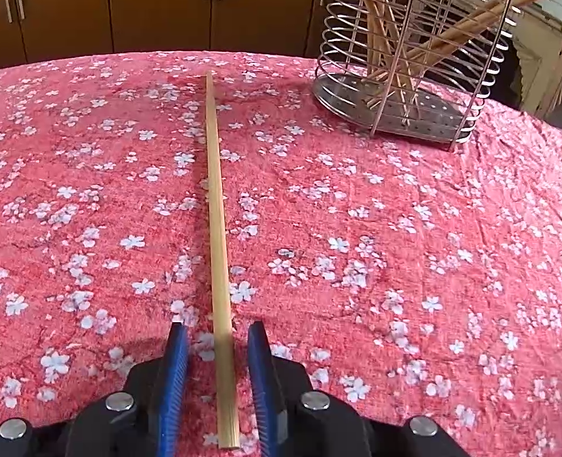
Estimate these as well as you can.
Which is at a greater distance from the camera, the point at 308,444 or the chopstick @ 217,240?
the chopstick @ 217,240
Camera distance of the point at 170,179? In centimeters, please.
17.7 centimeters
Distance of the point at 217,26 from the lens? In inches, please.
44.8 inches
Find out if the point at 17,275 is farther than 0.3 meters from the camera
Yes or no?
no
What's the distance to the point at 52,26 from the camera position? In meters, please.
0.955 meters
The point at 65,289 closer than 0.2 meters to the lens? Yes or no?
yes
